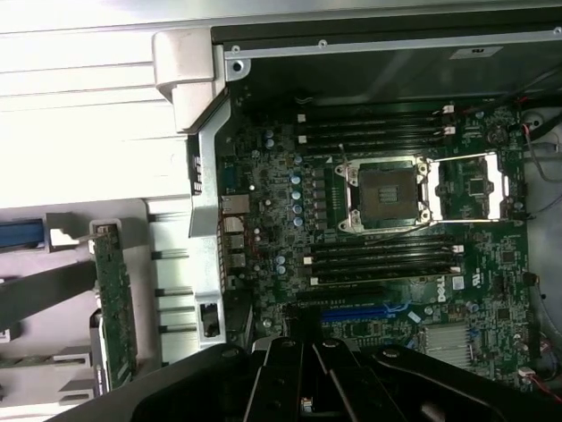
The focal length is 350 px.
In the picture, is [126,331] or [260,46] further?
[126,331]

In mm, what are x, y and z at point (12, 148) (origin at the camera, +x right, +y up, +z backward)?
(-284, 65, -368)

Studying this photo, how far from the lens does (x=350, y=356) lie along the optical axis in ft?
0.337

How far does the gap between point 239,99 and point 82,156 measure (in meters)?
0.210

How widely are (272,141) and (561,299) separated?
1.147 feet

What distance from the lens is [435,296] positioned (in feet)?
1.166

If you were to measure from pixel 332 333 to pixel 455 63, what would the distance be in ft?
0.863

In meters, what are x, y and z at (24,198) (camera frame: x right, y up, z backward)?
(-0.271, 0.013, -0.368)

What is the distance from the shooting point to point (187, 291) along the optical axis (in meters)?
0.371

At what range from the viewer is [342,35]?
202mm

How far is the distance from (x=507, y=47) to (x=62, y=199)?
1.371ft

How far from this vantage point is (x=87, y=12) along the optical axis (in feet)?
1.189

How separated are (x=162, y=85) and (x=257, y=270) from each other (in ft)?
0.665

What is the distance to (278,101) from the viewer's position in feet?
1.054

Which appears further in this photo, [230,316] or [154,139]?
[154,139]

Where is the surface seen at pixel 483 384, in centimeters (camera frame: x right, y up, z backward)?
(4.9, -4.2, -8.4)

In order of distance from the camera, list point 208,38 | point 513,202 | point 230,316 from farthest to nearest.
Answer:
point 513,202 > point 230,316 > point 208,38

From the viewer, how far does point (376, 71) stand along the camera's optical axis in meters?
0.263

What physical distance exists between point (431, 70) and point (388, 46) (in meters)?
0.088

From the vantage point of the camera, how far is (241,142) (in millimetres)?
349

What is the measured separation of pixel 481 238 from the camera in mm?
355

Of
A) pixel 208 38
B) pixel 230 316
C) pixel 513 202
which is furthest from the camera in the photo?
pixel 513 202

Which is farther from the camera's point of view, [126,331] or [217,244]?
[126,331]
